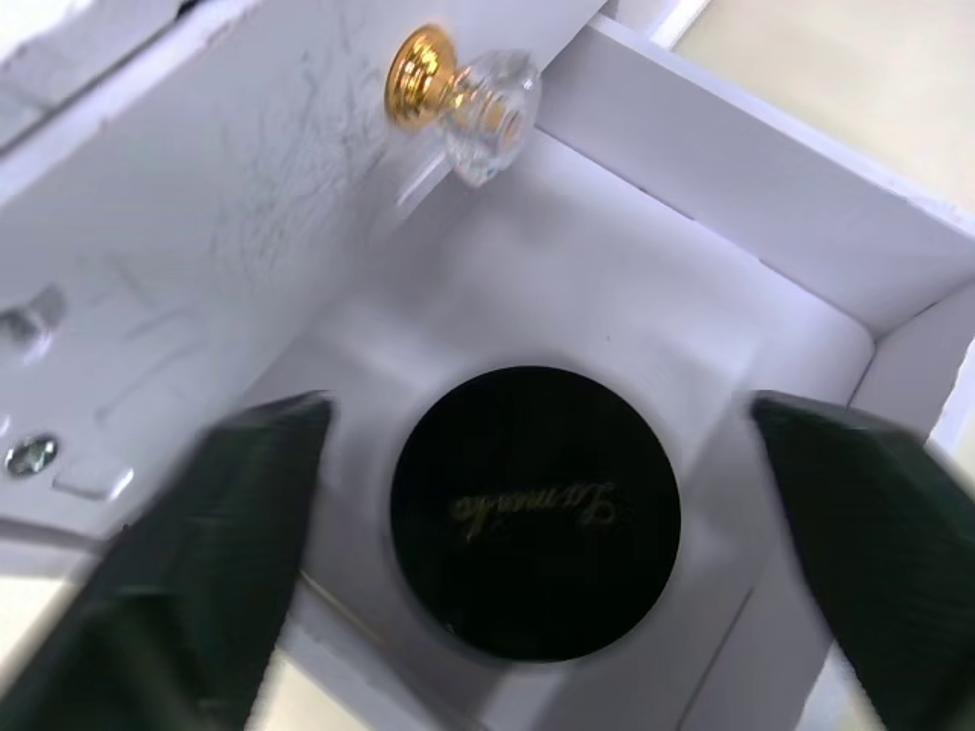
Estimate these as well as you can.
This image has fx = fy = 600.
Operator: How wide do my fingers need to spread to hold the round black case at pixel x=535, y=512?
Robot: ~51 mm
